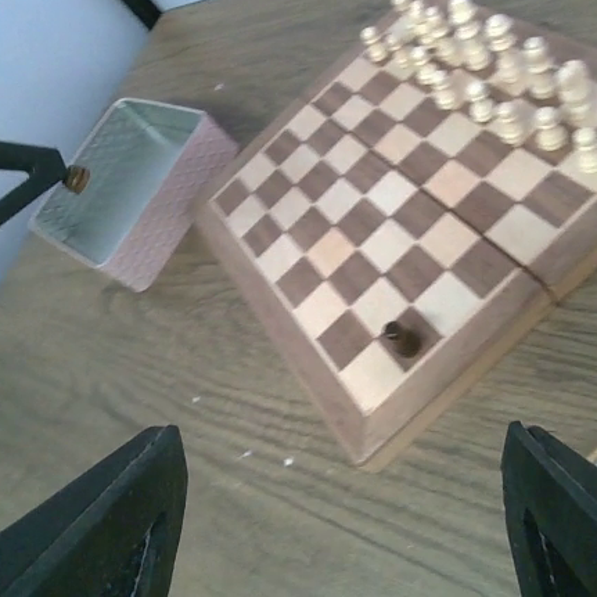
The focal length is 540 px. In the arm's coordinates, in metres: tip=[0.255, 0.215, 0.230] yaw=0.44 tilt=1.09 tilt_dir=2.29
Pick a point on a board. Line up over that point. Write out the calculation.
Board: pixel (378, 208)
Where the gripper would land: (557, 561)
Error right in the picture: about -0.068 m
Error up in the picture: about 0.215 m
Picture right, in the arm's axes = (cos(yaw), sin(yaw)) = (cos(0.44), sin(0.44)) = (0.905, 0.426)
Picture up, in the arm's axes = (-sin(yaw), cos(yaw)) = (-0.426, 0.905)
Move = error right * picture right + error up * picture up = -0.068 * (0.905, 0.426) + 0.215 * (-0.426, 0.905) = (-0.153, 0.166) m
New position = tip + move = (0.255, 0.215) + (-0.153, 0.166) = (0.102, 0.381) m
Distance to move = sqrt((-0.153)^2 + 0.166^2) = 0.226 m
Already lined up (within 0.02 m)? 0.226 >= 0.02, so no
